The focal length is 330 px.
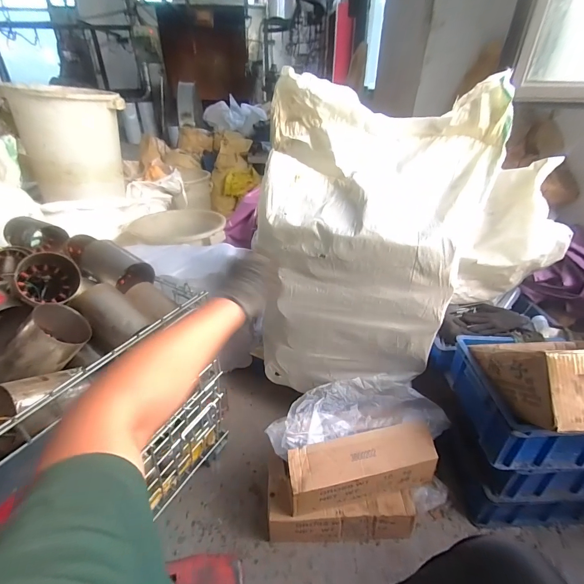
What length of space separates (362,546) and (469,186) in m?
0.91

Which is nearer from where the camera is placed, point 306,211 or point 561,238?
point 306,211

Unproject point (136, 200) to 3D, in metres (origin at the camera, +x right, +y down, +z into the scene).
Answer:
(-0.762, -0.452, 1.613)

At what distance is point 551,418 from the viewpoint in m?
0.59

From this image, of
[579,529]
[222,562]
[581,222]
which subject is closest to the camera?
[222,562]

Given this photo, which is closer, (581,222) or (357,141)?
(357,141)

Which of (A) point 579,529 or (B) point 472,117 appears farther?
(A) point 579,529

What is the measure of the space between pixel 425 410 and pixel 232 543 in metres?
0.61

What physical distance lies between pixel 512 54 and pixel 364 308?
2.865ft

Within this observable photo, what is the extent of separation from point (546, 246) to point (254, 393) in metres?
1.06

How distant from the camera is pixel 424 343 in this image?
2.784 ft

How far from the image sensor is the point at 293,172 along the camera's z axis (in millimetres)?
832

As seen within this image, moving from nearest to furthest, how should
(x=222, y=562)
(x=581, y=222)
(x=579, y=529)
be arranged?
(x=222, y=562) → (x=579, y=529) → (x=581, y=222)

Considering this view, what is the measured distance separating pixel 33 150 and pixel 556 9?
174.2 cm

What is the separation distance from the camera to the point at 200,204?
2295mm

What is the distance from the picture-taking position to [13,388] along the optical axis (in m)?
0.47

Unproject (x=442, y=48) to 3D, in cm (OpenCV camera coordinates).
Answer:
(68.6, -111.1, 149.9)

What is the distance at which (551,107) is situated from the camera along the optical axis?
1349 mm

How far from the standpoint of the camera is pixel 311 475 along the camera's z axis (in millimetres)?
762

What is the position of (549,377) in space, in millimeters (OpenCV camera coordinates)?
(467, 154, 595)

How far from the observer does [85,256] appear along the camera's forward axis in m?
0.70

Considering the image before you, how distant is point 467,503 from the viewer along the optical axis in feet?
3.03

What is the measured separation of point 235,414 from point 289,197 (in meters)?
0.78
